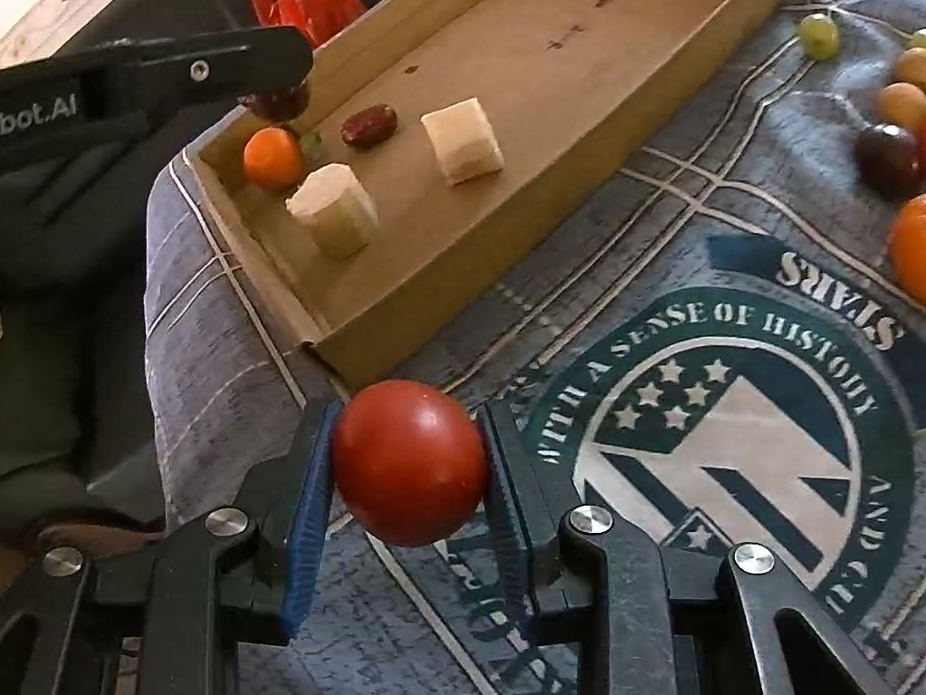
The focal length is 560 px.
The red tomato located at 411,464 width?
It's about 29 mm across.
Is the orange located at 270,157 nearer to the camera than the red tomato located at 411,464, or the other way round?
It's the red tomato.
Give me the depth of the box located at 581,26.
283 mm from the camera.
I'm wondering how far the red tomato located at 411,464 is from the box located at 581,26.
Best guess: 274 mm.
